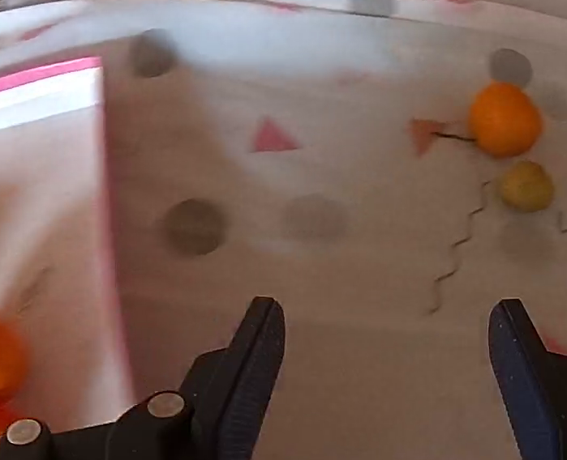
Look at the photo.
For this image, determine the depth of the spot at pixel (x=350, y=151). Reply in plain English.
The camera is 243 millimeters from the spot at pixel (x=350, y=151).
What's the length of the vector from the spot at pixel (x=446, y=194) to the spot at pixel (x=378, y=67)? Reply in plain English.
My estimate is 92 millimeters.
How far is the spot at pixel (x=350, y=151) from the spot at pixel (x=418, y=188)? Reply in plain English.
About 38 millimeters.
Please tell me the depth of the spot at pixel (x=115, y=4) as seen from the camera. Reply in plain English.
It's about 261 millimeters away.
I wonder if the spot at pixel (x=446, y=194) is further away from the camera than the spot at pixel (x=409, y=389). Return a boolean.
True
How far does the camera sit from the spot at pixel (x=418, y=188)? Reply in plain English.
234 millimeters.
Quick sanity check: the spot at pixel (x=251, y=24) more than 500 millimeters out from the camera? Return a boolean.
False
